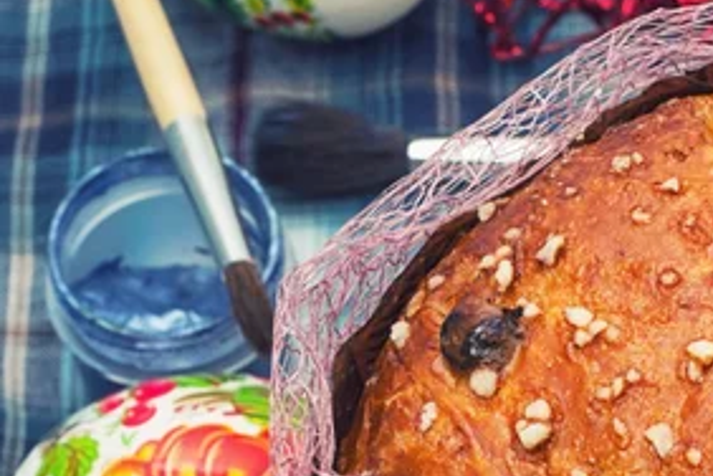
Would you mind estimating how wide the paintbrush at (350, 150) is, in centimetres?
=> 1.4cm.
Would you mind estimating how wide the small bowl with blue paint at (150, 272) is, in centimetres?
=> 3.8cm.
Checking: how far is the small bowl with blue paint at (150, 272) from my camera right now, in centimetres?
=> 55.8cm.
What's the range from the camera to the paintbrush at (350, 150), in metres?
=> 0.562m.
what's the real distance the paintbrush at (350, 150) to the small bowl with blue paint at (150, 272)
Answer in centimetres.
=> 3.9cm.
